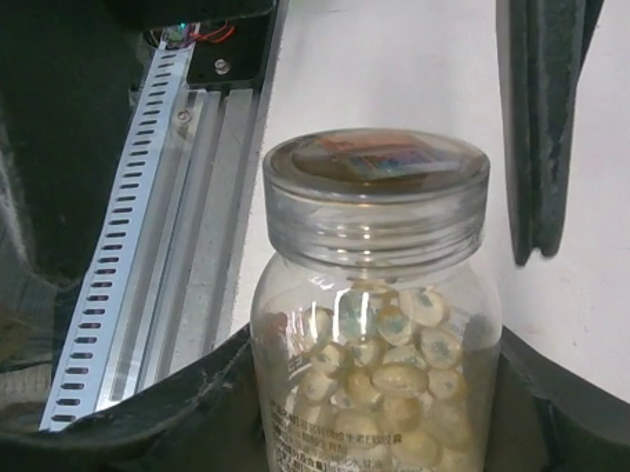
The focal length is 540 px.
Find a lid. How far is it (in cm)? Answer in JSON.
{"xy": [364, 198], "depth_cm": 8.0}
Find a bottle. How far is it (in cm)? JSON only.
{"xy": [376, 325], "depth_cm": 9.0}
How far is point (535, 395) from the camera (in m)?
0.089
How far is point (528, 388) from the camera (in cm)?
9.2
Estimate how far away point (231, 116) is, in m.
0.457
